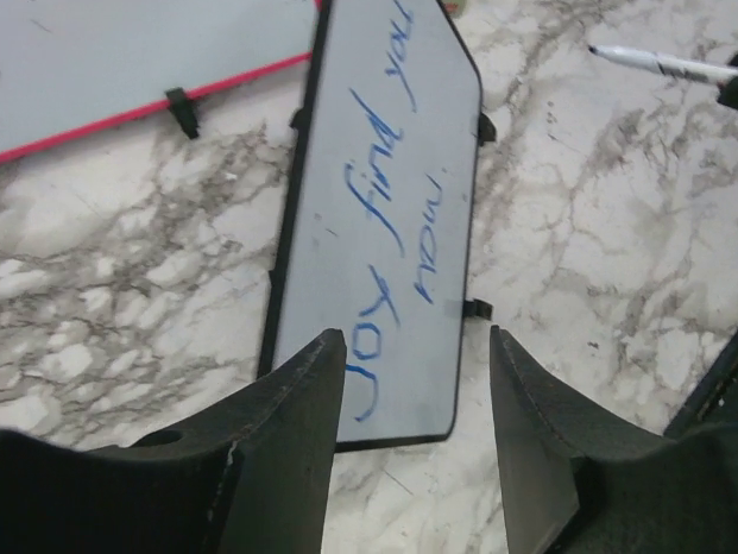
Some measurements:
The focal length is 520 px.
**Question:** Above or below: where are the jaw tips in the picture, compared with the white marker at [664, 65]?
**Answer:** below

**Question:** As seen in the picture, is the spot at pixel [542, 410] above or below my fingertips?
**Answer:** below

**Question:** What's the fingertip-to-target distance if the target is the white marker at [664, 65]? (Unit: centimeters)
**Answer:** roughly 19.6 cm

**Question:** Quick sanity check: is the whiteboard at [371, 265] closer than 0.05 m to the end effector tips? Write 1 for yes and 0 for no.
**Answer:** 0

